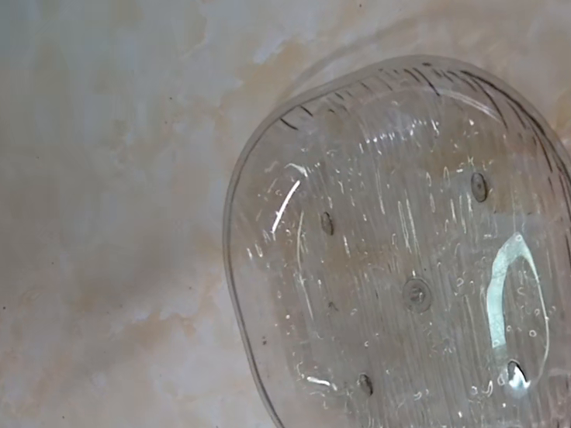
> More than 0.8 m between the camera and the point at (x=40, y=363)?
No
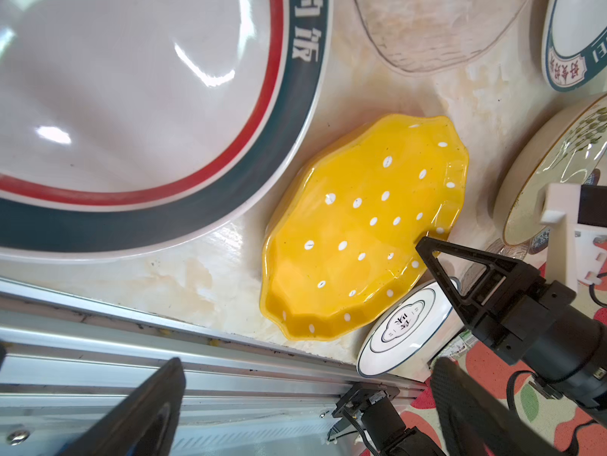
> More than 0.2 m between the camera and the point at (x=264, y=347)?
Yes
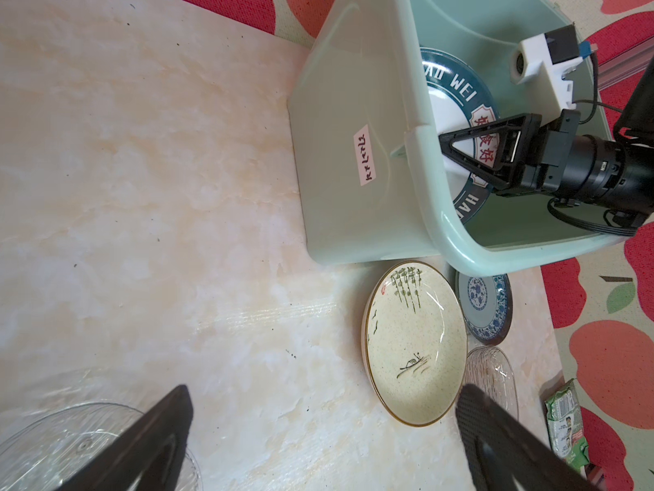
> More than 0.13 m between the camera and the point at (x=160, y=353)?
Yes
